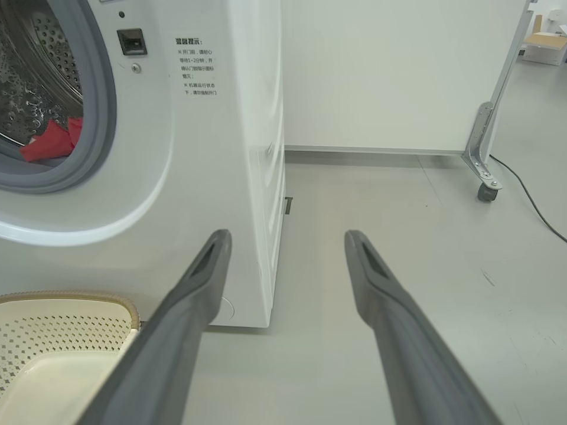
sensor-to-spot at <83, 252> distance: 37.5 cm.
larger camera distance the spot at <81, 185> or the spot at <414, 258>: The spot at <414, 258>.
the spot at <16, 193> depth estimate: 34.2 cm.
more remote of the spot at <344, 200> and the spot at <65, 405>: The spot at <344, 200>.
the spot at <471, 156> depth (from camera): 86.0 cm.
